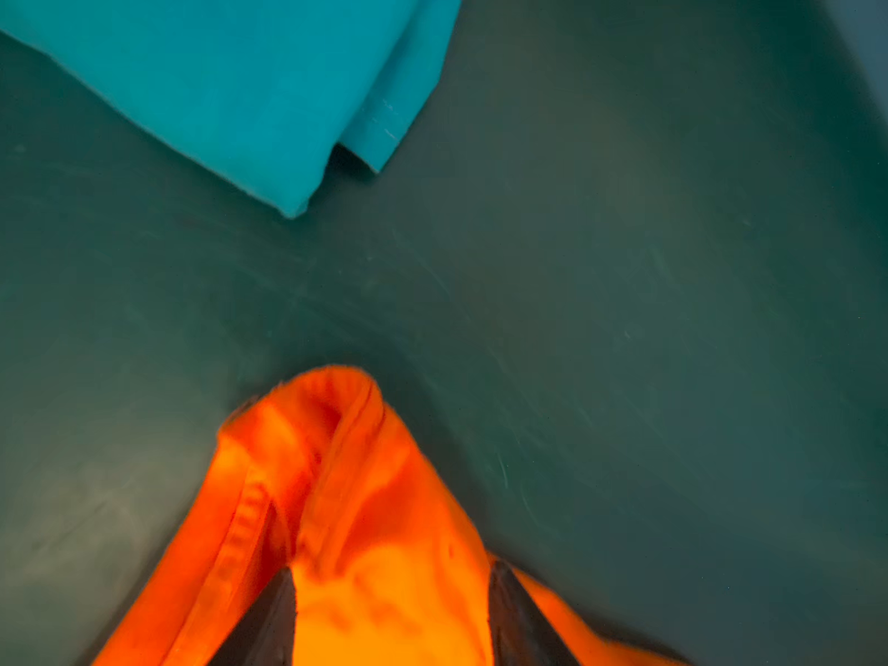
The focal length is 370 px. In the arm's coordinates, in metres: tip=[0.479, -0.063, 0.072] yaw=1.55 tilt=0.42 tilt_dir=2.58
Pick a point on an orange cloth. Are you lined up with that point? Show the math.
Orange cloth: at (346, 511)
Going straight down, the gripper lands at: (367, 503)
Gap right in the image ≈ -0.007 m
Gap up in the image ≈ -0.001 m
Image right, in the arm's axes = (cos(yaw), sin(yaw)) = (cos(1.55), sin(1.55)) = (0.021, 1.000)
Image up, in the arm's axes = (-sin(yaw), cos(yaw)) = (-1.000, 0.021)
Move = gap right × image right + gap up × image up = -0.007 × (0.021, 1.000) + (-0.001) × (-1.000, 0.021) = (0.001, -0.007) m
New position = tip + move = (0.479, -0.063) + (0.001, -0.007) = (0.480, -0.070) m
Length of the move = √(0.001² + (-0.007)²) = 0.007 m
Lined up (within 0.02 m)? 0.007 < 0.02, so yes
